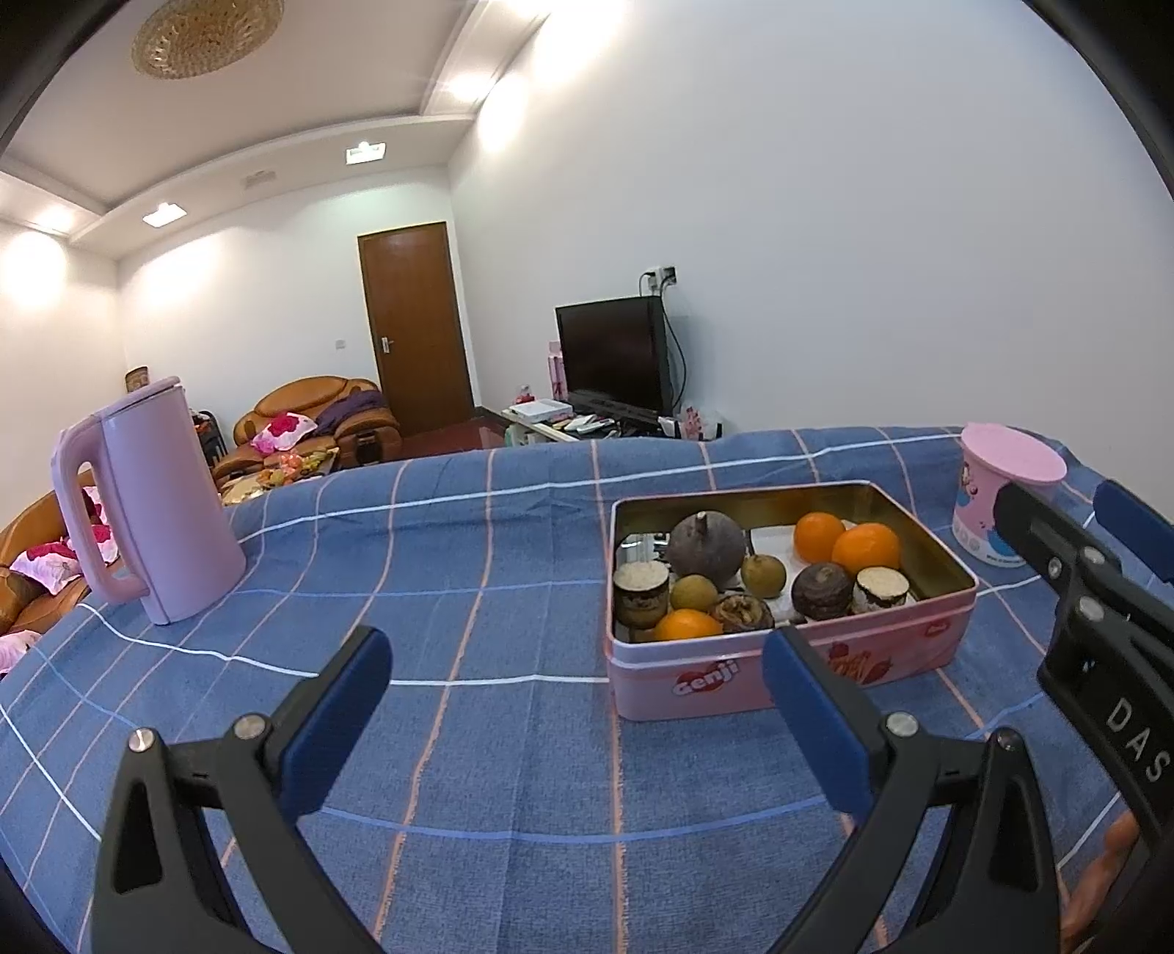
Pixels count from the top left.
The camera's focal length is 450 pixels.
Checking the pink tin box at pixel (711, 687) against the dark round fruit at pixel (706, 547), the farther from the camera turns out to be the dark round fruit.
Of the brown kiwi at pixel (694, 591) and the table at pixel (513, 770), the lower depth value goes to the table.
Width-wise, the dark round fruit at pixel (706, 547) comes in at 4.9 cm.
